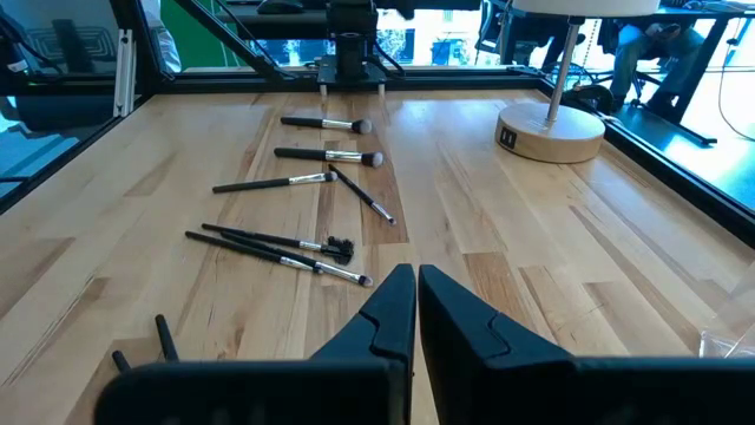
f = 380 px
[INFO] fingertip-to-makeup brush seen at (371, 158) distance (inches): 14.9
[INFO] the spoolie-type brush seen at (339, 248) horizontal side vs hand: left
[INFO] fingers to the spoolie-type brush seen at (339, 248) forward along the approach axis (inches): 8.4
